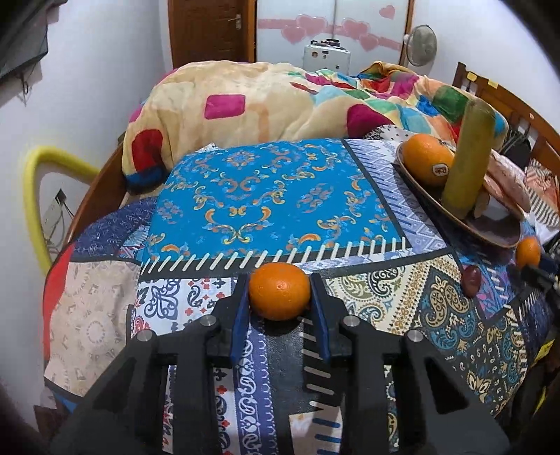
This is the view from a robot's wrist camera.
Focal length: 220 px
[INFO] the spot at (121,305) observed depth (inches): 7.9
[INFO] estimated 3D distance, the spot at (276,95) to the spot at (244,394) (inches): 20.6
[INFO] the spot at (230,388) ↔ the spot at (323,244) distance (inches): 4.4
[INFO] est. distance the spot at (387,223) to the spot at (334,56) (inches): 66.7
[INFO] the spot at (276,95)-the spot at (387,223) closer to camera: spot at (387,223)
[INFO] the spot at (230,388) depth (inches): 3.4
[INFO] the spot at (244,394) range from camera (inches): 3.3
[INFO] the spot at (334,56) compared to the spot at (323,244), nearer: spot at (323,244)
